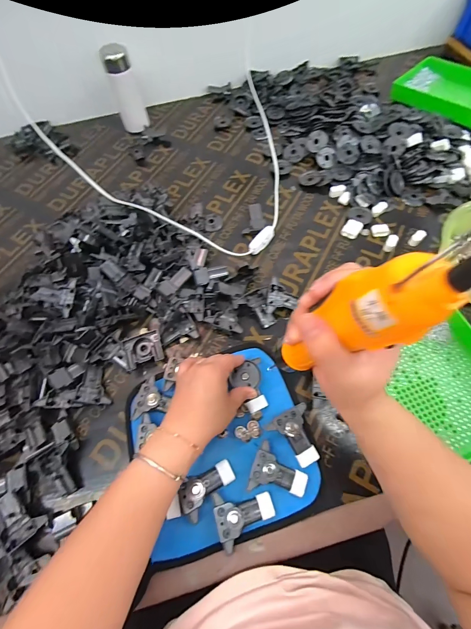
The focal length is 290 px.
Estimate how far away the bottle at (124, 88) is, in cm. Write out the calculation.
Opposite edges: (109, 43), (140, 133)
Actual span ≈ 20.6 cm
Span in the image = √((140 − 109)² + (133 − 43)²) = 95 px
Distance from the camera = focal length × actual span / span in the image = 290 × 20.6 / 95 = 62.9 cm
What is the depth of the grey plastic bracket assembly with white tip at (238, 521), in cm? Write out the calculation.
Opposite edges: (213, 515), (275, 515)
Actual span ≈ 6.8 cm
Span in the image = 275 − 213 = 62 px
Distance from the camera = focal length × actual span / span in the image = 290 × 6.8 / 62 = 31.8 cm
